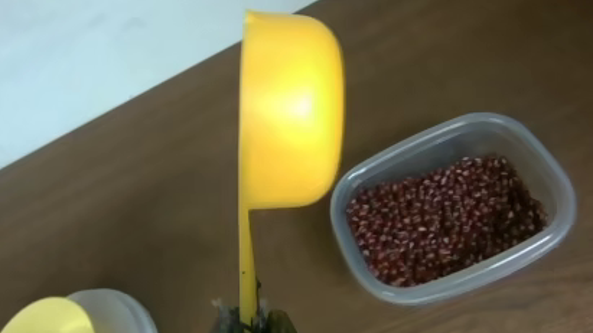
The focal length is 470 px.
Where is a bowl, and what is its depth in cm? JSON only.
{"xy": [482, 133], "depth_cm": 36.8}
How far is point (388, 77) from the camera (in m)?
0.505
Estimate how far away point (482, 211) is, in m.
0.368
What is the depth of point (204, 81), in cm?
60.6
